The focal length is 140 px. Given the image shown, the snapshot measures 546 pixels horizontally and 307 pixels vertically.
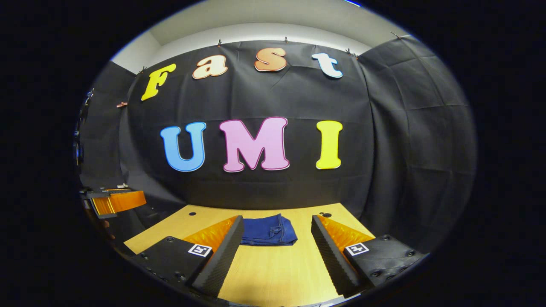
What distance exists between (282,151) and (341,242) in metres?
0.660

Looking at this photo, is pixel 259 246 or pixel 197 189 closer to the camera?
pixel 259 246

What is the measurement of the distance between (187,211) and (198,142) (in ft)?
1.913

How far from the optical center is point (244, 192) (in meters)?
0.779

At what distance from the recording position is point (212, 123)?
691 mm

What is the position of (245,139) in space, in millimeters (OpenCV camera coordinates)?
(-153, -107, 710)

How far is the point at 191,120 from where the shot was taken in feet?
2.213

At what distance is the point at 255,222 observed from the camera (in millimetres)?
631

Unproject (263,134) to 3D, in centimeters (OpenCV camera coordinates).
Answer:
(-5.2, -13.3, 70.8)

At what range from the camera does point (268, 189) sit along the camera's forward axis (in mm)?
772

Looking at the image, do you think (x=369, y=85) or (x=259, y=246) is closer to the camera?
(x=259, y=246)

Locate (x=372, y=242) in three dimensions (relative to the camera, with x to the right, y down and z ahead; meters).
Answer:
(0.068, 0.067, 0.057)

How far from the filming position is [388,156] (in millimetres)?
650

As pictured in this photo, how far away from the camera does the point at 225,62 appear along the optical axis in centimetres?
62.9

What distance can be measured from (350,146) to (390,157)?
307 millimetres

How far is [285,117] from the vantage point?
69.8 centimetres

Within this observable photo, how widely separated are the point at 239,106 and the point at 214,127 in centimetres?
19.0

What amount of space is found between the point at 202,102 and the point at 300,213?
952 mm

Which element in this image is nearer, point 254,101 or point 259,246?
point 259,246

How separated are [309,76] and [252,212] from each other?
101.9 cm

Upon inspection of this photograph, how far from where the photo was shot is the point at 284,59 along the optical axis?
644 millimetres
